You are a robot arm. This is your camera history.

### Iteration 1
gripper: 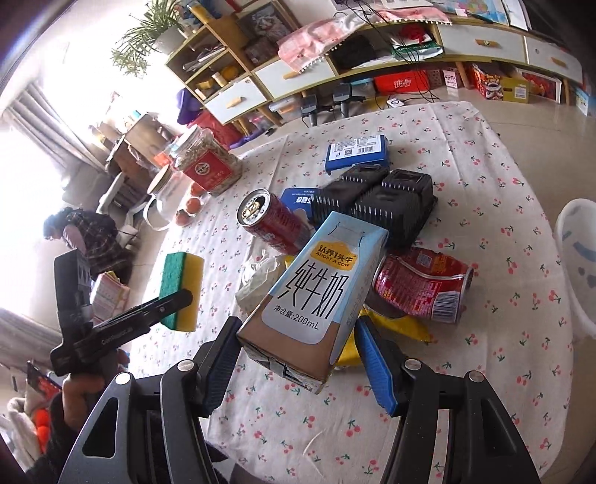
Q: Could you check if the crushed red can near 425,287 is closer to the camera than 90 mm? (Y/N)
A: N
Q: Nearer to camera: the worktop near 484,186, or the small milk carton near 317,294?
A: The small milk carton
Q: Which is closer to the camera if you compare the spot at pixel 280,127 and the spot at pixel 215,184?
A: The spot at pixel 215,184
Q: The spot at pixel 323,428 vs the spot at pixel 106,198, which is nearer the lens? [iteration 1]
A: The spot at pixel 323,428
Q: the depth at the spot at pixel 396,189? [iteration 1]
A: 198 mm

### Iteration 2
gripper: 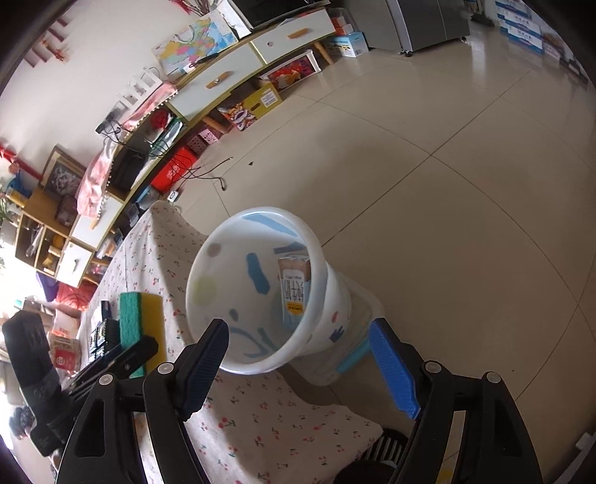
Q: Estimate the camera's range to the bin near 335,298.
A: 271 mm
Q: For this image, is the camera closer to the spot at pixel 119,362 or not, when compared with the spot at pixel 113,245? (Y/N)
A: Y

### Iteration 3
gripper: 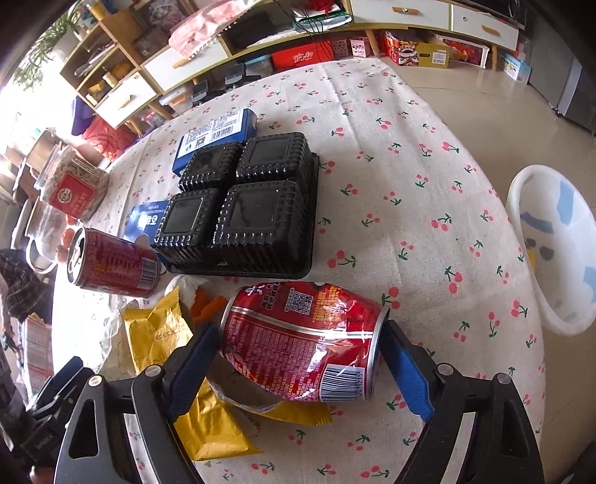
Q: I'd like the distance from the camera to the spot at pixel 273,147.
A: 150 mm
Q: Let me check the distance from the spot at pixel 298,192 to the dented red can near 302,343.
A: 87 mm
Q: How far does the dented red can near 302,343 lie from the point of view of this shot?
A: 100 mm
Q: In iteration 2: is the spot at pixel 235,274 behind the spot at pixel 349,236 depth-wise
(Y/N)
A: N
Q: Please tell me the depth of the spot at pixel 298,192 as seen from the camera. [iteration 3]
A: 136 mm
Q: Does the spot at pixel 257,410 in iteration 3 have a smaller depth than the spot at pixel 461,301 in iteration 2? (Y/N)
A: Y
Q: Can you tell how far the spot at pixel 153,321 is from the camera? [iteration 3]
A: 131 mm
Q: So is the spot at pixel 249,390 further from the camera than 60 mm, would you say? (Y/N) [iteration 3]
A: Y
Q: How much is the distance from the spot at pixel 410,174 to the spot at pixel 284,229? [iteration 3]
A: 114 mm
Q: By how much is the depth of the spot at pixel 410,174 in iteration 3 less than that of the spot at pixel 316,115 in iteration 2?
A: 638 mm
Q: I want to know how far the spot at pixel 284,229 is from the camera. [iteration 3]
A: 120 mm
